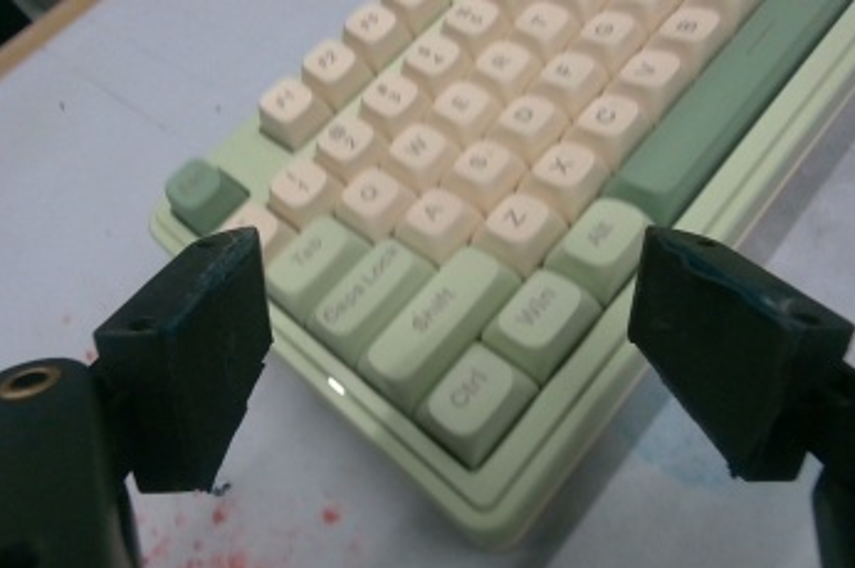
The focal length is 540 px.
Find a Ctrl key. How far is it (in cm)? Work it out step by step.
Location: (468, 413)
Edges: (445, 442), (508, 363)
Apparent size = sqrt((508 - 445)^2 + (442 - 363)^2) = 101 px
Physical size ≈ 2.1 cm
Distance = focal length * physical size / apparent size = 540 * 2.1 / 101 = 11.2 cm
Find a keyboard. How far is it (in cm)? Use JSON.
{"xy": [460, 159], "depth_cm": 14.2}
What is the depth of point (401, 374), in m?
0.116
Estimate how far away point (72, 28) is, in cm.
32.0
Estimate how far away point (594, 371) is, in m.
0.114
